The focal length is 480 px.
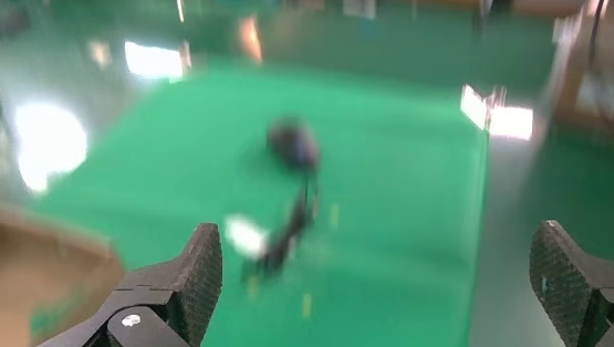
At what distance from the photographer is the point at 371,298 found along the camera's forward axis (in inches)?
21.36

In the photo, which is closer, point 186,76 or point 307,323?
point 307,323

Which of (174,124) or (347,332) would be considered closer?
(347,332)

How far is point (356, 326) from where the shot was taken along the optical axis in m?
0.516

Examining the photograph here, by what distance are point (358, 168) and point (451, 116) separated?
0.220m

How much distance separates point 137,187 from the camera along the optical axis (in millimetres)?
702

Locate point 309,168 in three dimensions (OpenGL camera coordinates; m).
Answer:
(0.005, 0.006, -0.720)

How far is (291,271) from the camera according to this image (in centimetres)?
57.6

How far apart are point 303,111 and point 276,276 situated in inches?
13.84

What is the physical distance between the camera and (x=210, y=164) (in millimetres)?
737

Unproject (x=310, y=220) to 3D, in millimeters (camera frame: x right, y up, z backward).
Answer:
(6, -63, -639)

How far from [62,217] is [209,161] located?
0.209 m

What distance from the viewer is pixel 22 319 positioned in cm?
54.4

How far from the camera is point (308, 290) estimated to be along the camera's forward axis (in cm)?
55.5

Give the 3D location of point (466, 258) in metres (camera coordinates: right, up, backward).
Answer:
(0.200, -0.106, -0.582)

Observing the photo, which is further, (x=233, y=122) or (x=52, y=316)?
(x=233, y=122)

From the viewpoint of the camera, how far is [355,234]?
2.027 ft

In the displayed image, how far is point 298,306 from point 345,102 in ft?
1.398

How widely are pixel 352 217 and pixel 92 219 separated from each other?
34.4 centimetres

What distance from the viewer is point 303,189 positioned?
2.248ft

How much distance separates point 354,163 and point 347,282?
0.221m
